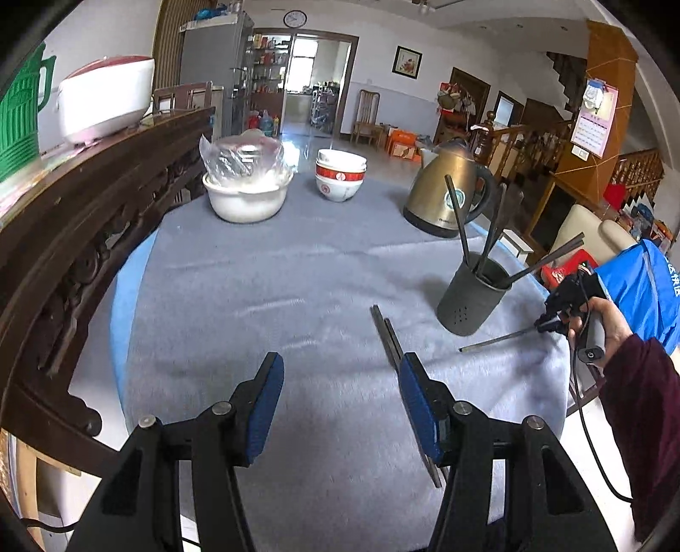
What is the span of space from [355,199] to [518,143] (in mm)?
3324

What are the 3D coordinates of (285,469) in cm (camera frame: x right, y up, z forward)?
(-4.9, -16.1, 19.3)

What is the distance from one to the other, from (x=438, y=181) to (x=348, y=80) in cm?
435.4

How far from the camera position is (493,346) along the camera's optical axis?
13.65 inches

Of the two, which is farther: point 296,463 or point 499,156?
point 499,156

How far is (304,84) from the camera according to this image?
353.9 centimetres

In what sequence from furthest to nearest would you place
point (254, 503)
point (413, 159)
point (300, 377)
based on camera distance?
point (413, 159), point (300, 377), point (254, 503)

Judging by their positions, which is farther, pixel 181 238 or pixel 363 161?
pixel 363 161

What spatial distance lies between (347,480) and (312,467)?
0.04m

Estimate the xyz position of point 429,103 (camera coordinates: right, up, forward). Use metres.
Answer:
(1.675, 3.483, 3.696)

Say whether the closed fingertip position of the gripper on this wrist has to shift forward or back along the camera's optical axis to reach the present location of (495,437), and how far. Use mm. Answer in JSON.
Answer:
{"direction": "back", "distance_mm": 70}

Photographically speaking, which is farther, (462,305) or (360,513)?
(462,305)

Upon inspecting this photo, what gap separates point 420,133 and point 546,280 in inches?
158.74

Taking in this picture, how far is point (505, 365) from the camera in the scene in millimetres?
322

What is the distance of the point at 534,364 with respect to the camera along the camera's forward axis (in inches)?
12.93

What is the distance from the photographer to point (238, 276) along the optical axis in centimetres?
36.7

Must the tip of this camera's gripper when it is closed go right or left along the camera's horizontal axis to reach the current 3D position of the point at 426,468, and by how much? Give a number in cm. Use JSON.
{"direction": "right", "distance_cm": 8.8}

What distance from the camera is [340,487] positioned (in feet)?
0.62

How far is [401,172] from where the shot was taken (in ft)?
10.22

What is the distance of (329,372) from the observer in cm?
28.1

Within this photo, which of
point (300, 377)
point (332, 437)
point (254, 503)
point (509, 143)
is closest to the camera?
point (254, 503)

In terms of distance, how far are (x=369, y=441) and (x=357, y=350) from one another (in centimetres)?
11.4

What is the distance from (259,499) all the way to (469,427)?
204 mm

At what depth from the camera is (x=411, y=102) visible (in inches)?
144.67

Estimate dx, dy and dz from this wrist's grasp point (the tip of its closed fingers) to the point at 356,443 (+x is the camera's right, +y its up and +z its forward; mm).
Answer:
(17, -113, 94)

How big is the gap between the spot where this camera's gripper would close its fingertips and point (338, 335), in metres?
0.19

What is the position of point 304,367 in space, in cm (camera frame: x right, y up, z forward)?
(-3.8, -8.5, 27.9)
